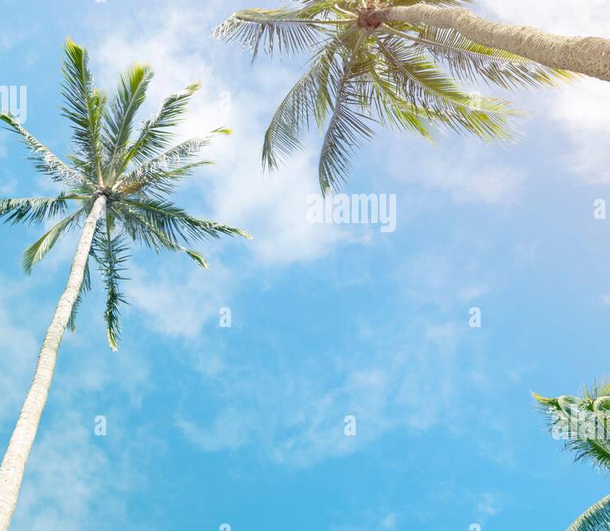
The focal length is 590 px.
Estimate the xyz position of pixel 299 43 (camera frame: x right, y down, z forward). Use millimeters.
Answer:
(-98, -4178, 11073)

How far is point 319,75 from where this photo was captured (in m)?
11.3

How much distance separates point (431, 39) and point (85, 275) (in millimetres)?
9574

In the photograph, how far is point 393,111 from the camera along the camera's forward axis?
11379 mm

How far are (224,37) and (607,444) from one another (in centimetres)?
1335

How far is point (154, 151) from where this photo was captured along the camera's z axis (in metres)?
15.1

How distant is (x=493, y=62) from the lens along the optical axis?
939cm

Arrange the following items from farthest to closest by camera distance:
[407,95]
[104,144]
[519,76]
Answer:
1. [104,144]
2. [407,95]
3. [519,76]

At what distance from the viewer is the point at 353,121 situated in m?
11.7

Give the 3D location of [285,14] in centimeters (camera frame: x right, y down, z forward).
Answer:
(-35, -450, 1054)

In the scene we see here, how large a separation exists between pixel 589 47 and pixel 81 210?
41.7ft

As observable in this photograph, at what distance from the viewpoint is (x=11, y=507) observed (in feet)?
26.6

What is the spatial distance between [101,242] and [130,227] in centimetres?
78

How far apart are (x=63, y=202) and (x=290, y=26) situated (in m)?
7.62

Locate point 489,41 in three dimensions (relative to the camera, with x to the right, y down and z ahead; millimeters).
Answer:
(2275, -2769, 7077)

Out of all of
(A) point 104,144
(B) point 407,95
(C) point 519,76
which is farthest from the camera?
(A) point 104,144

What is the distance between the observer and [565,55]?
562 cm

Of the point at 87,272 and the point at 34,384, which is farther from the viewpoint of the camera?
the point at 87,272

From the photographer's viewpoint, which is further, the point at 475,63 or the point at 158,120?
the point at 158,120

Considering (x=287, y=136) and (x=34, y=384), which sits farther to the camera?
(x=287, y=136)

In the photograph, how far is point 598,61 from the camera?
508cm

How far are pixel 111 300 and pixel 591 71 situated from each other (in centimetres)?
1271

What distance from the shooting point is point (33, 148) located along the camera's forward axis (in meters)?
14.5
